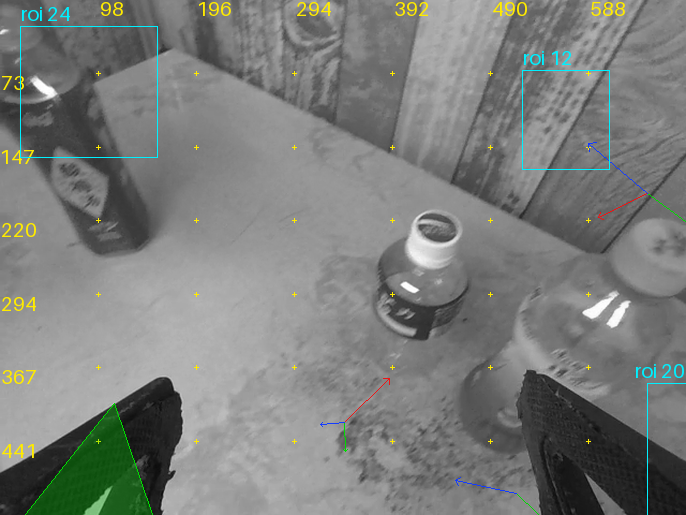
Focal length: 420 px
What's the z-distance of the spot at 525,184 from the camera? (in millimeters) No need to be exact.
Around 480 mm

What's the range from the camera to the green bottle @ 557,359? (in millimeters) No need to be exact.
Around 211 mm

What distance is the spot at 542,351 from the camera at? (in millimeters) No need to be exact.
Around 218 mm

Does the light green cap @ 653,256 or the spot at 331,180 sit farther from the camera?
The spot at 331,180

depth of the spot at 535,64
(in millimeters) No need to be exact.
Around 401 mm

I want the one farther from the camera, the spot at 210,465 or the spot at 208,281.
The spot at 208,281

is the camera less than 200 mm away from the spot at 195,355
No

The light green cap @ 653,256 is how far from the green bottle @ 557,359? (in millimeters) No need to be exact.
Around 69 mm

